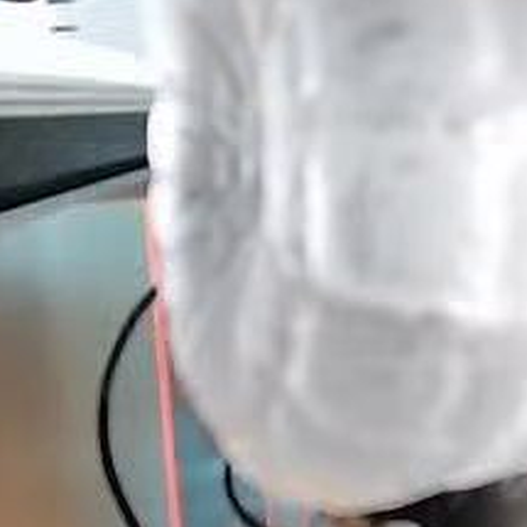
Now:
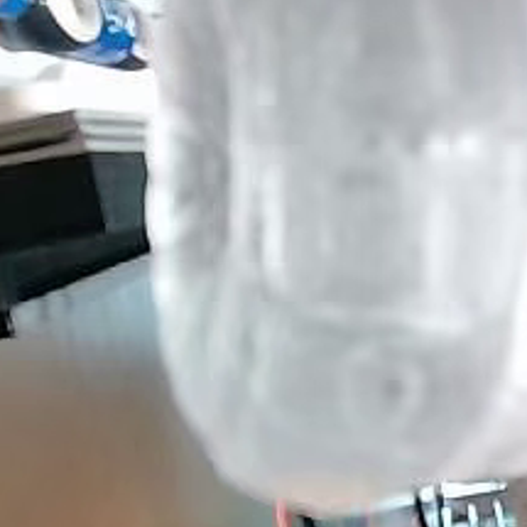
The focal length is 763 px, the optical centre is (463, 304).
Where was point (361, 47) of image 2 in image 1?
moved
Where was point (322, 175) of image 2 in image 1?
moved
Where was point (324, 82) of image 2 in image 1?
moved
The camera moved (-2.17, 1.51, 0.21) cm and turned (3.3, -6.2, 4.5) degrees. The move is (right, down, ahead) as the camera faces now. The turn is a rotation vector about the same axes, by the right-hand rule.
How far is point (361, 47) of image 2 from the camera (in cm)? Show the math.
Same point in image 1: it moved, so can't triangulate
Depth by eye ~ 6.9 cm
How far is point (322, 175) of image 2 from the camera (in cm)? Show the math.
Same point in image 1: it moved, so can't triangulate
Depth by eye ~ 7.4 cm
